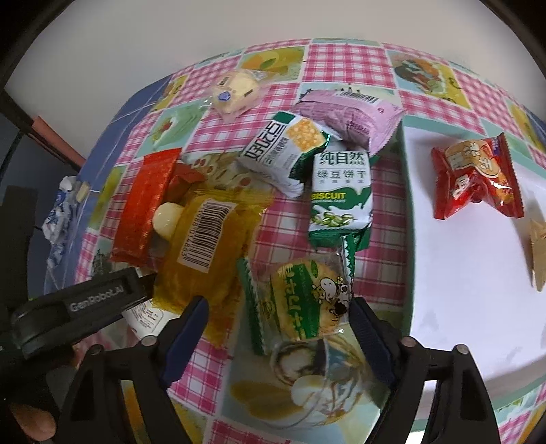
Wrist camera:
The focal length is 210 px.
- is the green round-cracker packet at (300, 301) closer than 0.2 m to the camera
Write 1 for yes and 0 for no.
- 1
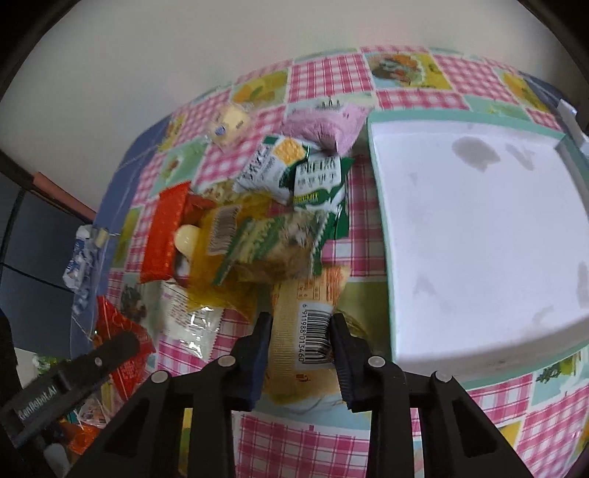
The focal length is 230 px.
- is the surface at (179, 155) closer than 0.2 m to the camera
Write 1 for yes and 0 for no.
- 0
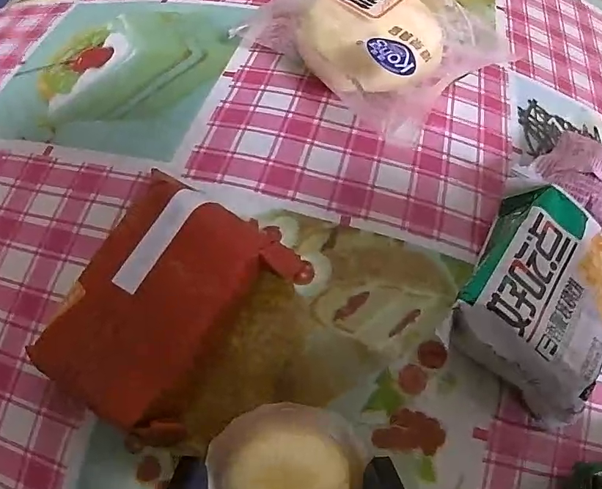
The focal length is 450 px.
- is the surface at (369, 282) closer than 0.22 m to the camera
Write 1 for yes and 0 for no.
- 1
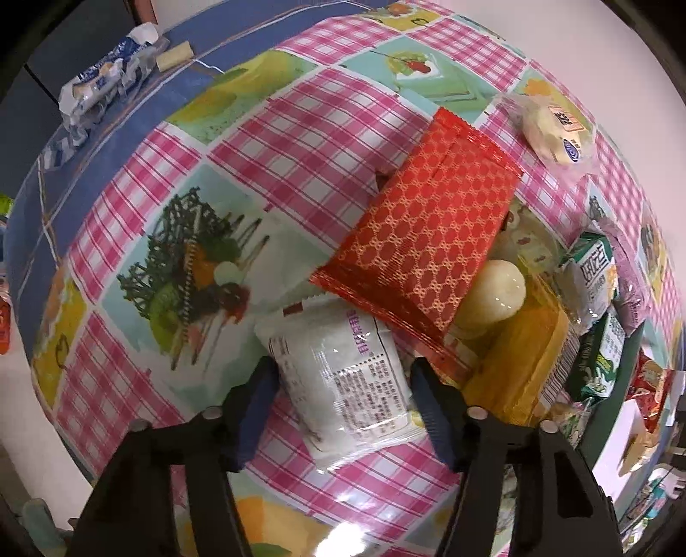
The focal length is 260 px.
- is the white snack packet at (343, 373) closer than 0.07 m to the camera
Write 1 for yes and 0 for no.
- 0
